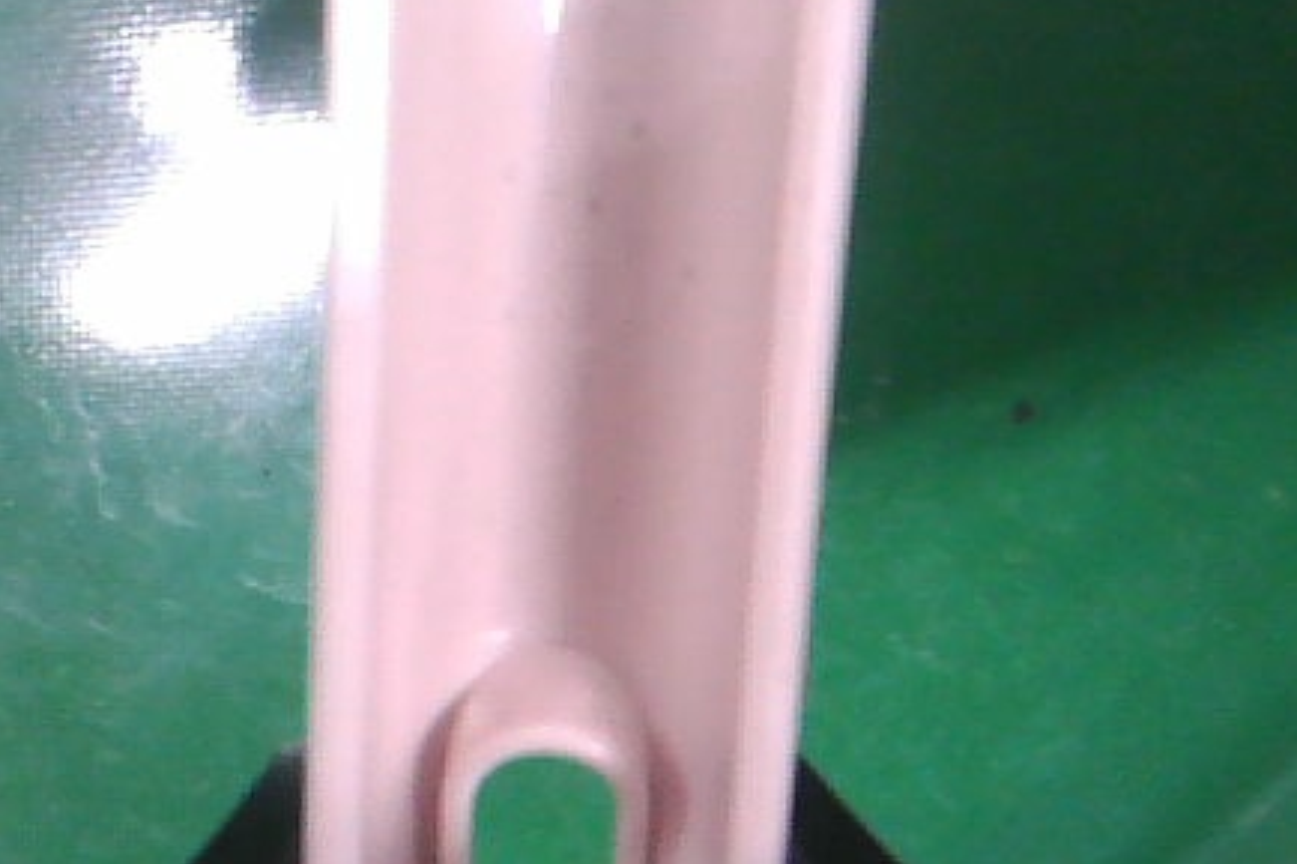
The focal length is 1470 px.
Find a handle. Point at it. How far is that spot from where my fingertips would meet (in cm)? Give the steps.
Where the fingertips would meet: at (533, 835), depth ≈ 12.0 cm
Handle: at (569, 390), depth ≈ 11.6 cm
Forward = object depth − fingertip depth = 11.6 − 12.0 = -0.4 cm
Right of the fingertips ≈ 0.3 cm
Down from the fingertips ≈ -3.6 cm
Distance = √(forward² + right² + down²) = √((-0.4)² + 0.3² + (-3.6)²) = 3.6 cm
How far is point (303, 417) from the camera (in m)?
0.18
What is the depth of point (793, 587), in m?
0.10
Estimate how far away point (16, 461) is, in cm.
18.4
